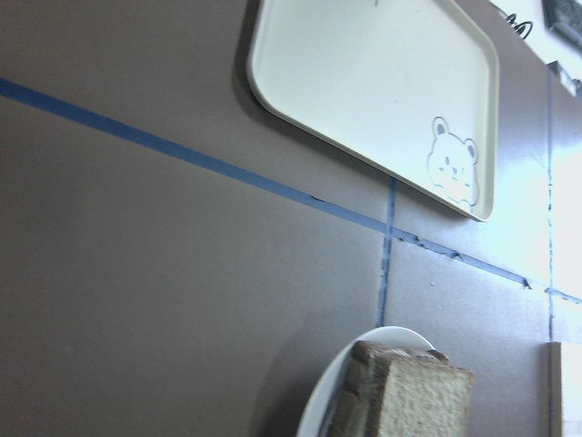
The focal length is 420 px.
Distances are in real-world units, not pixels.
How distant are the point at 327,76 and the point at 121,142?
20.0 cm

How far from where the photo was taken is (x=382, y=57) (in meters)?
0.433

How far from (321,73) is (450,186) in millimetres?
212

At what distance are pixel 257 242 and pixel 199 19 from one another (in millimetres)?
167

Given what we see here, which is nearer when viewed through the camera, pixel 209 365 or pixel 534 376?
pixel 209 365

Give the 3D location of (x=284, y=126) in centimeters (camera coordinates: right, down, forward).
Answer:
(-0.6, -7.8, 34.8)

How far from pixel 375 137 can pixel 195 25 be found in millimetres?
197

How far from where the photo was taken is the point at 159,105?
0.277 metres

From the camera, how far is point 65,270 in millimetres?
227

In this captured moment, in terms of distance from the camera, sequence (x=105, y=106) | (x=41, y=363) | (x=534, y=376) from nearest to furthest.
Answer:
(x=41, y=363) < (x=105, y=106) < (x=534, y=376)

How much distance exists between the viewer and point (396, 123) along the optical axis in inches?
17.21

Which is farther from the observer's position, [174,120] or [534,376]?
[534,376]

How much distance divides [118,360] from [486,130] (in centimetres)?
50.6

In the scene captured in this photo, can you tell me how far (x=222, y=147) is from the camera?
1.005 ft

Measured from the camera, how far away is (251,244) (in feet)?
1.034

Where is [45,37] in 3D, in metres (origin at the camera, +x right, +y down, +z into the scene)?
(-0.137, -0.102, 0.235)

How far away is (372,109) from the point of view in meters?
0.415

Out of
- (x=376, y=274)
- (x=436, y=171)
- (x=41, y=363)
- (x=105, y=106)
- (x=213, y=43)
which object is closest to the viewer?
(x=41, y=363)

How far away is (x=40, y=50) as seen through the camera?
9.11 inches

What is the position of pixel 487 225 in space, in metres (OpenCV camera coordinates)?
(0.243, 0.005, 0.523)

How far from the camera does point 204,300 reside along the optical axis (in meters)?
0.282

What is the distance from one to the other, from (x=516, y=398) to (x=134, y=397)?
0.467 meters
